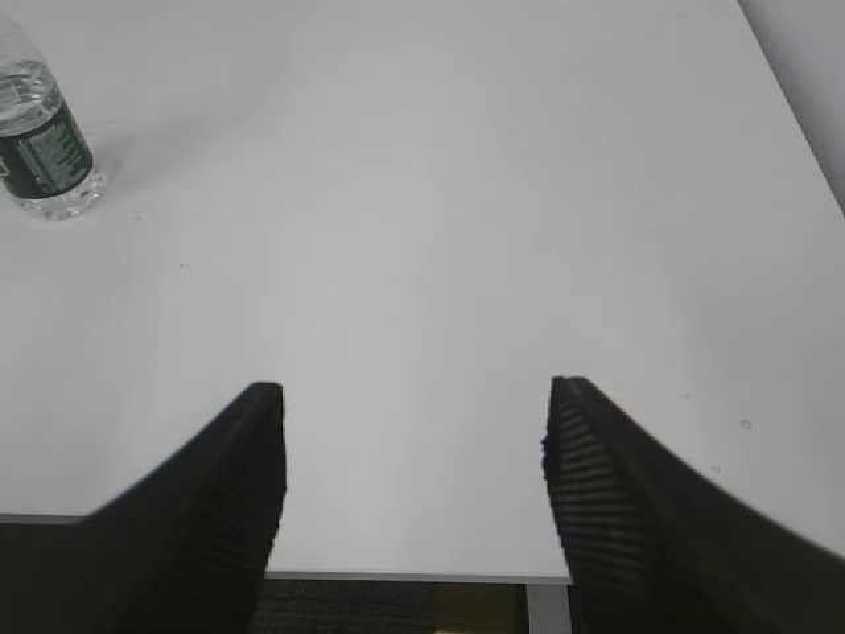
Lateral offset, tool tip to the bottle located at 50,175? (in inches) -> Left 8.8 in
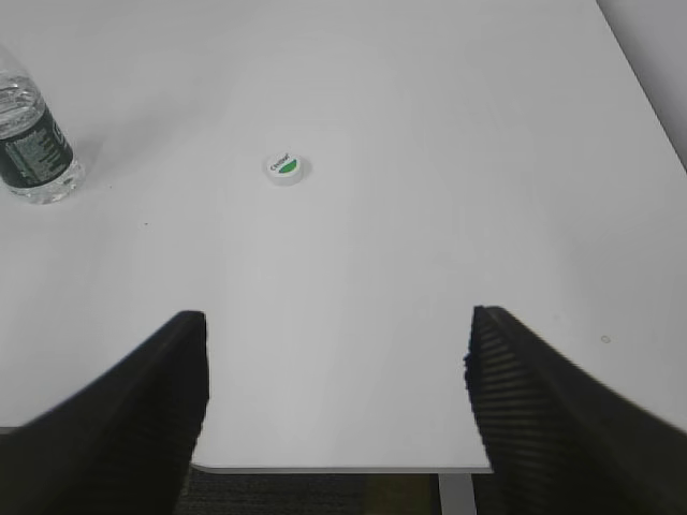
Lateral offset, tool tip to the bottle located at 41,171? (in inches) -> Left 9.0 in
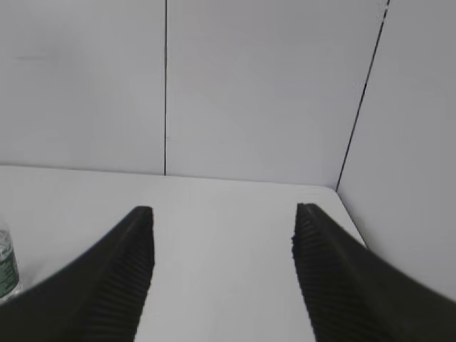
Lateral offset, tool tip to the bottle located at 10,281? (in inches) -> Left 10.2 in
